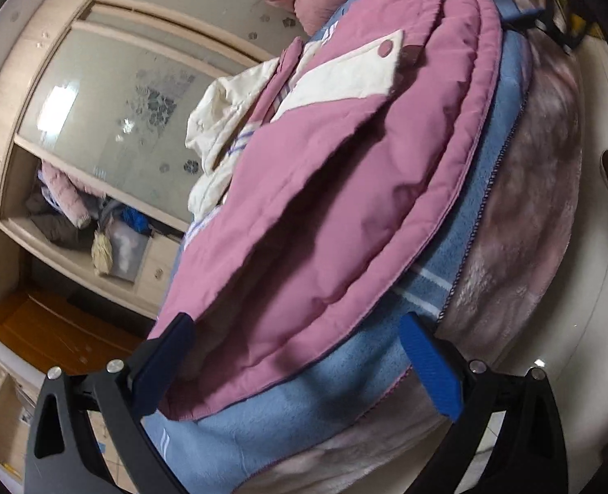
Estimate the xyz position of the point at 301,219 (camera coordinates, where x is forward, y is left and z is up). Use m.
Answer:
(0.137, 0.001, 0.015)

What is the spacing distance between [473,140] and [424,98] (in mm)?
35

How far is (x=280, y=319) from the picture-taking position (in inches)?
5.01

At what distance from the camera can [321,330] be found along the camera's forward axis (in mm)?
116

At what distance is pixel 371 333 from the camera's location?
0.107 m

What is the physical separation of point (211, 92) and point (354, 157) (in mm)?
479

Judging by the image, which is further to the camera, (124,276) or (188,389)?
(124,276)

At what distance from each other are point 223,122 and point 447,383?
0.451m

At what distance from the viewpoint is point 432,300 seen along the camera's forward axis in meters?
0.101

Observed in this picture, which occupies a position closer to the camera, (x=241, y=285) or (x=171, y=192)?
(x=241, y=285)

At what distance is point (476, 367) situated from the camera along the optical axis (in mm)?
63

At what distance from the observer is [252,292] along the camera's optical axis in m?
0.145

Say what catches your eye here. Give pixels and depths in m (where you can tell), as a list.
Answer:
- blue blanket [316, 412]: 0.106 m
- glass-doored wardrobe [103, 117]

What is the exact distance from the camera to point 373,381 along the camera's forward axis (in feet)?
0.340

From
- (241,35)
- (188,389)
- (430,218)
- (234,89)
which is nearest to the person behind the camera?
(430,218)

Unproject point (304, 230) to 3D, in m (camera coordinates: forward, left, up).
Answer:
(0.135, 0.000, 0.009)

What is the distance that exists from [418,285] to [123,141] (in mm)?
1371

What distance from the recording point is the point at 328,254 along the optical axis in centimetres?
12.2
